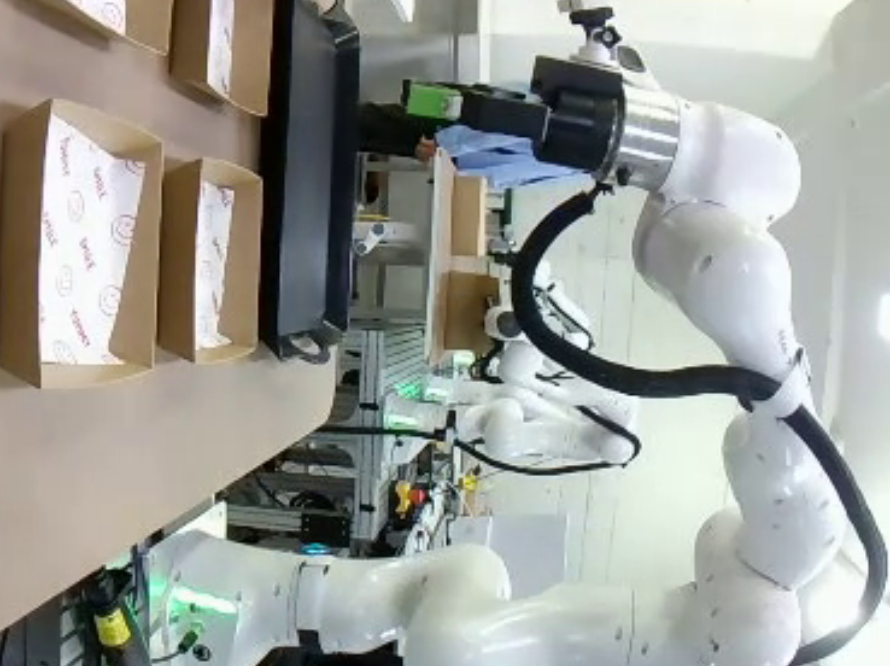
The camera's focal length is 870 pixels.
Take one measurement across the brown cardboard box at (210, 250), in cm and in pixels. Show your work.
True span: about 15.7 cm
Opposite edges: (206, 363), (214, 160)
Span in pixels = sqrt((214 - 206)^2 + (363 - 160)^2) = 203 px
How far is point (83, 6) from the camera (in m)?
0.43
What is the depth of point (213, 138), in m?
0.68
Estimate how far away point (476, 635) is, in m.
0.91
